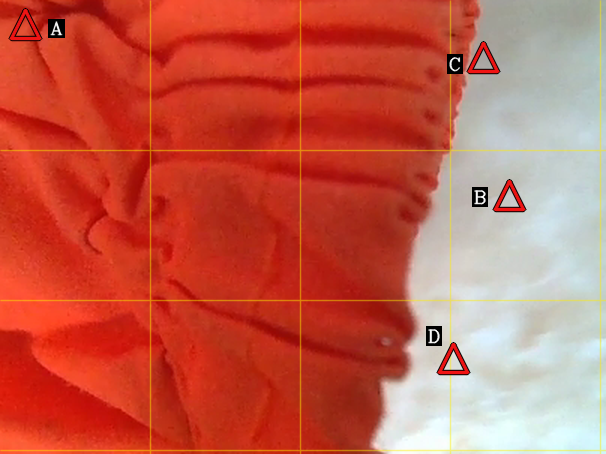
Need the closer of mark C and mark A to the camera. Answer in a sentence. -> Mark A is nearer the lens.
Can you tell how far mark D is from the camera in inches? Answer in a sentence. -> Its depth is about 7.3 inches.
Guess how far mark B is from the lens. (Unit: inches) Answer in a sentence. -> That's 7.1 inches.
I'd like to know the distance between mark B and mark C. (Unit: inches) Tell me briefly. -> Close to 1.6 inches.
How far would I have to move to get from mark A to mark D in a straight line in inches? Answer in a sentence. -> It comes to 5.9 inches.
